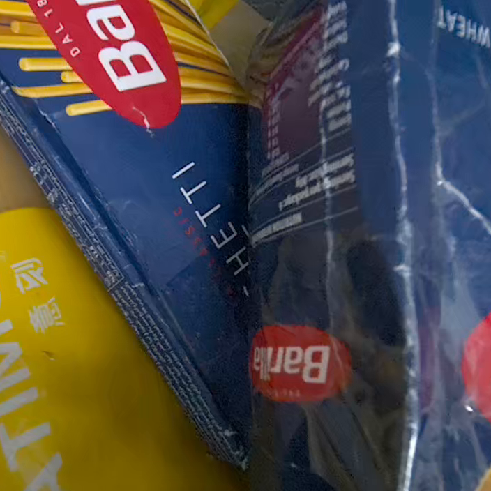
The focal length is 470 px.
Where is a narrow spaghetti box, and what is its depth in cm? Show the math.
Position in the image: (69, 28)
Edges: (37, 179), (222, 56)
Apparent size = √((222 − 37)² + (179 − 56)²) = 222 px
Physical size ≈ 6.9 cm
Depth = focal length × physical size ÷ apparent size = 470 × 6.9 ÷ 222 = 14.6 cm
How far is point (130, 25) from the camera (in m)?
0.142
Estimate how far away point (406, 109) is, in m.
0.094
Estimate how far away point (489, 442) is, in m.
0.088
